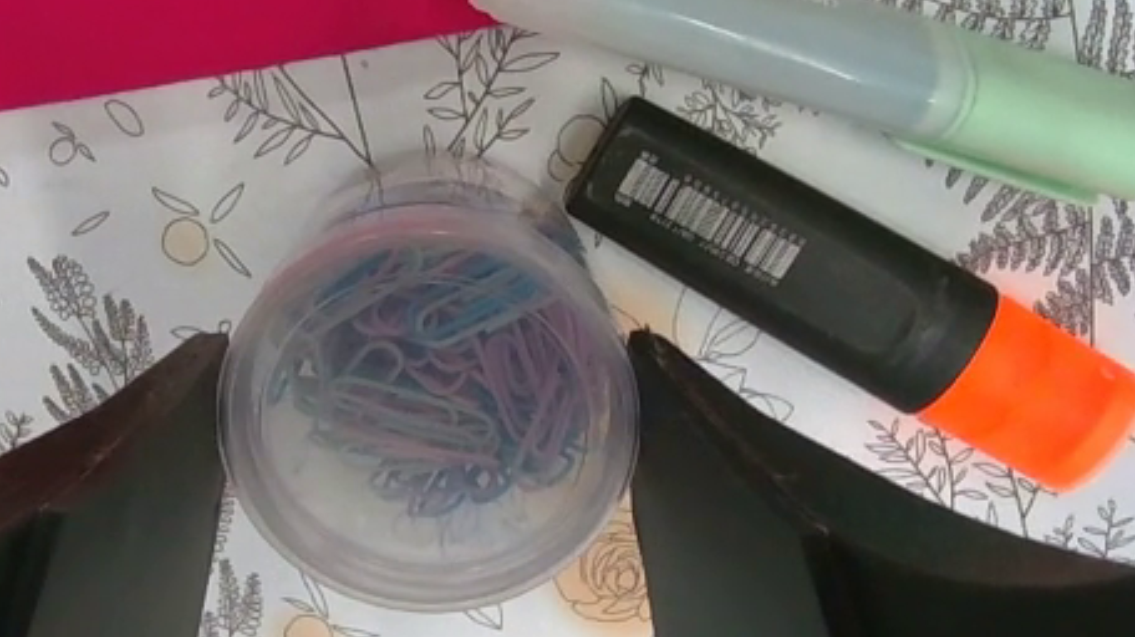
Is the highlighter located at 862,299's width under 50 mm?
Yes.
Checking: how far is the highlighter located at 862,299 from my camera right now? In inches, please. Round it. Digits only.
7
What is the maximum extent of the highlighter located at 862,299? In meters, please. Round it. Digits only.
0.11
